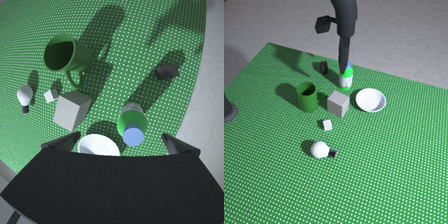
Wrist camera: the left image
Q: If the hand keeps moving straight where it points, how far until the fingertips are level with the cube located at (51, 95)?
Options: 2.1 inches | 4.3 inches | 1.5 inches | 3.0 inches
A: 4.3 inches
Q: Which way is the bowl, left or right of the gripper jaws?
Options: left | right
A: left
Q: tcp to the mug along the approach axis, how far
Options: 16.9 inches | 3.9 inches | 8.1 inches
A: 3.9 inches
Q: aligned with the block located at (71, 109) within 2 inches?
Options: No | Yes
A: No
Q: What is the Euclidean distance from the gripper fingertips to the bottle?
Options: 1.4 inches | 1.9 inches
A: 1.4 inches
